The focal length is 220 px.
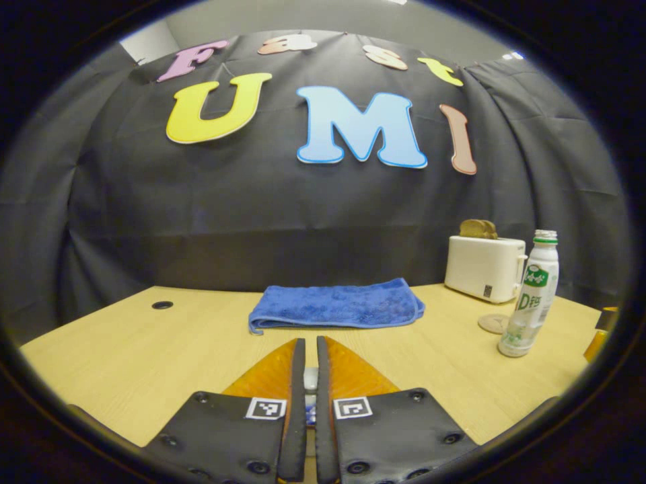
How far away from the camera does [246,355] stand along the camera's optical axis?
0.261m

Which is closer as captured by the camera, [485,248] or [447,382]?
[447,382]

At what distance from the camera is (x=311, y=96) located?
0.521m

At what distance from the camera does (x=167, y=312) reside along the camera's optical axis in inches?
14.53

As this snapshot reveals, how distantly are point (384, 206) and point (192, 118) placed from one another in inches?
26.02

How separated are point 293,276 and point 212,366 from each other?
353mm

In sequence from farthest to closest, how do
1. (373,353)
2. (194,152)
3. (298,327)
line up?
(194,152), (298,327), (373,353)

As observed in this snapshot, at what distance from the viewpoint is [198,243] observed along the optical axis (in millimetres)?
506

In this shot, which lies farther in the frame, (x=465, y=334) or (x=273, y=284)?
(x=273, y=284)

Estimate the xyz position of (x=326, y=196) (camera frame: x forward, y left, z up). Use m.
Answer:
(0.543, -0.011, 0.133)

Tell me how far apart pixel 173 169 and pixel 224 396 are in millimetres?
644

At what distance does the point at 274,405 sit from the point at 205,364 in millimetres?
244

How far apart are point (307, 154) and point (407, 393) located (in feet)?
1.884

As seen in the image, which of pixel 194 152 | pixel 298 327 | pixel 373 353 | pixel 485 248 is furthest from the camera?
pixel 194 152

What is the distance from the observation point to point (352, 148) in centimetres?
53.7

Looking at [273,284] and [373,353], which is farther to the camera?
[273,284]

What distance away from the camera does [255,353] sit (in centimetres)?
26.8

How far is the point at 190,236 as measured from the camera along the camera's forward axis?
49.8 cm

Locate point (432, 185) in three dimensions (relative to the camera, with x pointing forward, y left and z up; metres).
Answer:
(0.586, -0.341, 0.198)

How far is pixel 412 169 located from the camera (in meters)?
0.570

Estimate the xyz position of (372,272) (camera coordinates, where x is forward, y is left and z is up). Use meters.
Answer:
(0.585, -0.139, -0.096)

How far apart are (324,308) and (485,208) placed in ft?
2.337

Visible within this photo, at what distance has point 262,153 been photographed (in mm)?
513
